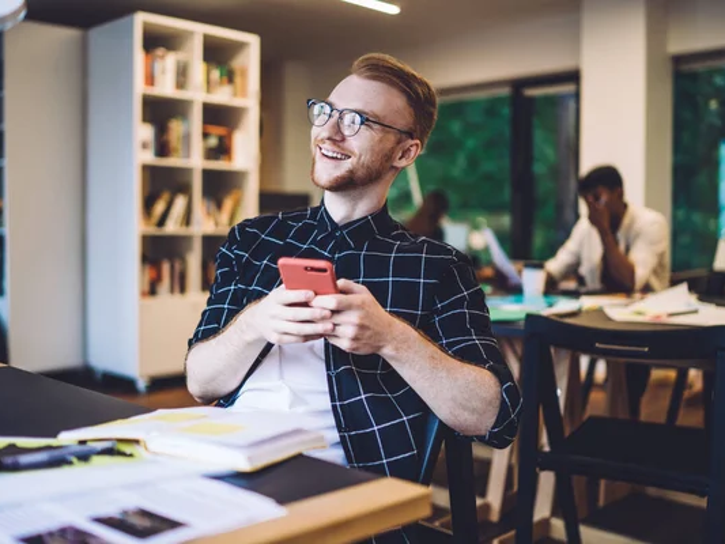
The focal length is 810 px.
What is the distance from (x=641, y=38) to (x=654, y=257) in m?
1.95

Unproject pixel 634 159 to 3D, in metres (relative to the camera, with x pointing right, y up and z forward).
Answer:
(1.75, 0.72, 5.26)

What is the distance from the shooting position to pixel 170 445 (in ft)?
2.96

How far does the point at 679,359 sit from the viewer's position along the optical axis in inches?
71.7

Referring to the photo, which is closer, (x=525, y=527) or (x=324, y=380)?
(x=324, y=380)

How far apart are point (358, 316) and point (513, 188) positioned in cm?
546

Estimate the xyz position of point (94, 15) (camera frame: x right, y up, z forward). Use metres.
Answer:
(-1.96, 1.87, 5.91)

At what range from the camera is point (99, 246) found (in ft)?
17.2

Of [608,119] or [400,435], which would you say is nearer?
[400,435]

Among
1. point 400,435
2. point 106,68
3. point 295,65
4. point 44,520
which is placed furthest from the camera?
point 295,65

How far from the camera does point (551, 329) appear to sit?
6.38 feet

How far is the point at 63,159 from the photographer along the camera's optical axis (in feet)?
17.3

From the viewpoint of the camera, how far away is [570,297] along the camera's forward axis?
9.87 feet

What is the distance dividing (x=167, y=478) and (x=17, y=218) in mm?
4666

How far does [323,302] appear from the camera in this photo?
112cm

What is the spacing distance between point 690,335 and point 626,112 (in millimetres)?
3855

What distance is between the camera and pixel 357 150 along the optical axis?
1466mm

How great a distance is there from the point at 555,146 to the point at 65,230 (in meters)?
3.63

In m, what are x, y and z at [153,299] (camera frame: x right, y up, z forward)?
(-1.30, -0.17, 5.02)

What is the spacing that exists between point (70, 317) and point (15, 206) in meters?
0.81

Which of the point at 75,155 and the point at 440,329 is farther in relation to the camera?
the point at 75,155

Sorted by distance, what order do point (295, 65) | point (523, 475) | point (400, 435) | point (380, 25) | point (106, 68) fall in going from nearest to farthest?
point (400, 435) → point (523, 475) → point (106, 68) → point (380, 25) → point (295, 65)

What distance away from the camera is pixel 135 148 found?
4852 mm
